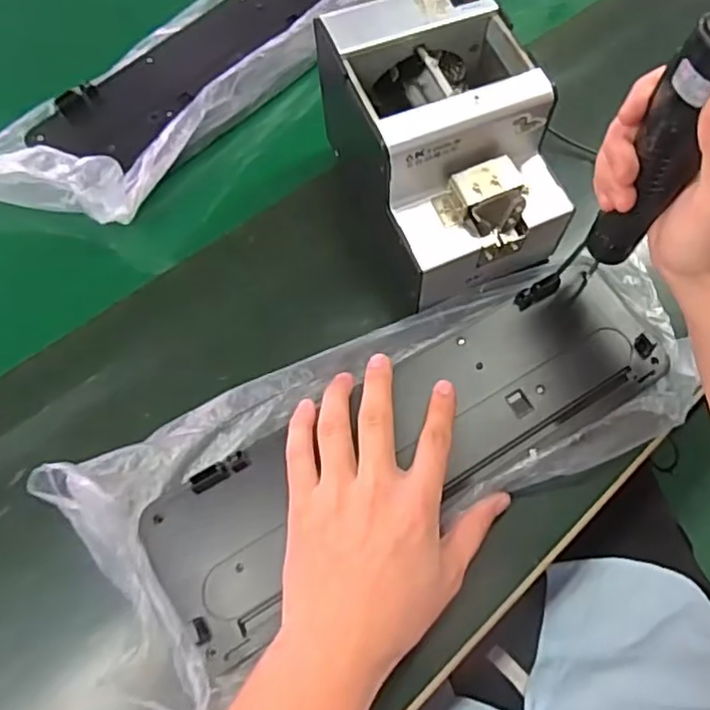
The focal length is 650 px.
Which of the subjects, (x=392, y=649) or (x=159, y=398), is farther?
(x=159, y=398)

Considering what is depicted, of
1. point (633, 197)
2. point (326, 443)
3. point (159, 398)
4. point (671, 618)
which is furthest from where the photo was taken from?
point (671, 618)

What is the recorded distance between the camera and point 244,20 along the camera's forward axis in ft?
1.967

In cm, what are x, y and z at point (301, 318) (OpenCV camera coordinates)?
(-3.8, -3.0, 50.3)

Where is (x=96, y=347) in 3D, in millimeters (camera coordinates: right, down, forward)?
(-177, -9, 493)

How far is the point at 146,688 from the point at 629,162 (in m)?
0.387

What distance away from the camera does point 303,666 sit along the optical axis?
37.8 cm

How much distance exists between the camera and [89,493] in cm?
42.6

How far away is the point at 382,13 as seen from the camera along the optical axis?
419 mm

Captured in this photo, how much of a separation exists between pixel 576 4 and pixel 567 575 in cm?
58.4

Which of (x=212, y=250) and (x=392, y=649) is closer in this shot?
(x=392, y=649)

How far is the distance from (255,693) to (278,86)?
462 millimetres

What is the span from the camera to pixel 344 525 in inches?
15.81

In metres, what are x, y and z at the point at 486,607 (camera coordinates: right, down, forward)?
(0.086, 0.157, 0.433)

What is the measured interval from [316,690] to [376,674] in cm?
3.3

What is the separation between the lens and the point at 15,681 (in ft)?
1.438

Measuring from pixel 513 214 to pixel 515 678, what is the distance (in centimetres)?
36.5

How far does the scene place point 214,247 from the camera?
1.723 ft

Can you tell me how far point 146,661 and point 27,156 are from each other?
36.5cm

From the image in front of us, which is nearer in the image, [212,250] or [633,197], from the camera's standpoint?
[633,197]

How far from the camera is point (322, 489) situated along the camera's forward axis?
1.377ft

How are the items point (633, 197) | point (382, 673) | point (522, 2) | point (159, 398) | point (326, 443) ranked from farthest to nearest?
point (522, 2), point (159, 398), point (326, 443), point (382, 673), point (633, 197)

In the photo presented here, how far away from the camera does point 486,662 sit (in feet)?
1.853
